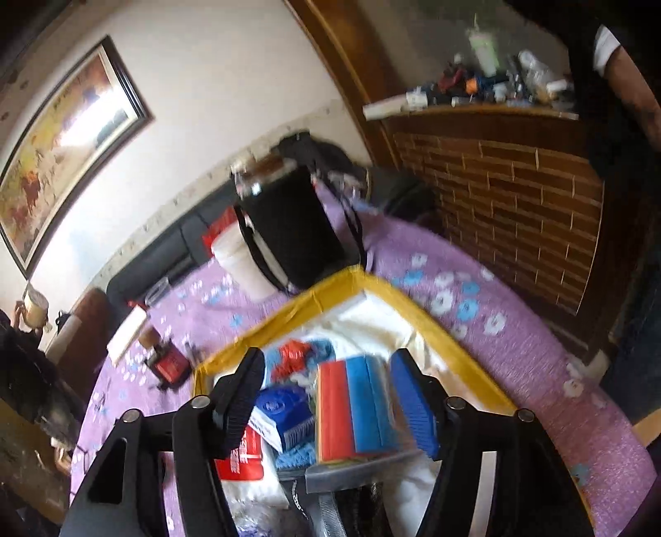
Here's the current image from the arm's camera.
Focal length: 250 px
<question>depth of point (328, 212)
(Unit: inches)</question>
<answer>17.5 inches, roughly.</answer>
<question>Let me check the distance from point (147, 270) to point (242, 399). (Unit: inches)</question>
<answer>roughly 65.3 inches</answer>
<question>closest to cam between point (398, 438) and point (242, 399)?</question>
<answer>point (242, 399)</answer>
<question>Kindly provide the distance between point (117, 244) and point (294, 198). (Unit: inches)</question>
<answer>Just about 72.4 inches.</answer>
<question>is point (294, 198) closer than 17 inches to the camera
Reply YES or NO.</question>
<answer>YES.</answer>
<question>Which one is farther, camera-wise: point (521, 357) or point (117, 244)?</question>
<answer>I think point (117, 244).</answer>
